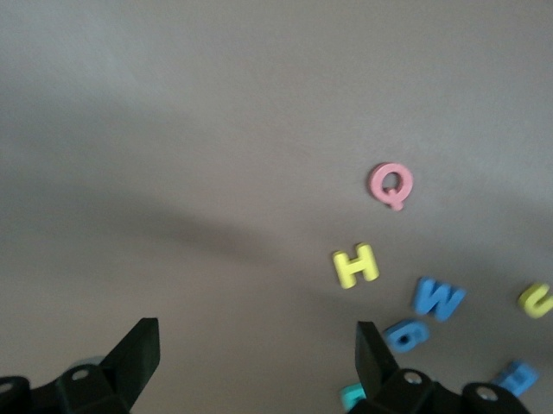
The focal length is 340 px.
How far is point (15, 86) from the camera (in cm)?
24.9
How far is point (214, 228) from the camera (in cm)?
27.7
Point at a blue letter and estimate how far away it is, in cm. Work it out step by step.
Pixel: (441, 297)
Edge pixels: (416, 293), (456, 307)
Size in pixels = √((456 - 416)² + (307 - 293)²) = 42 px
True size ≈ 3.9 cm
Distance = focal length · true size / size in pixels = 340 · 3.9 / 42 = 31.6 cm
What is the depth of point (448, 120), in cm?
26.5
